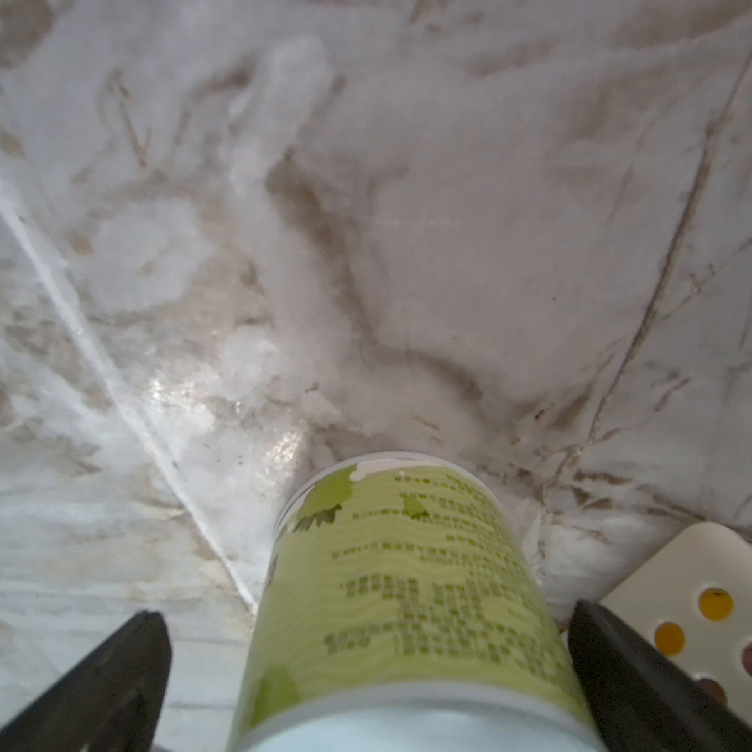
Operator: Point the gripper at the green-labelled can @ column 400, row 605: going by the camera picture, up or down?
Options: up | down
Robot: up
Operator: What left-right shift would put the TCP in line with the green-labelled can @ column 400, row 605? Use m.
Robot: Right: 0.005 m.
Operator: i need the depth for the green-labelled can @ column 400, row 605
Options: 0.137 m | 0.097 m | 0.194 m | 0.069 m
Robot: 0.069 m
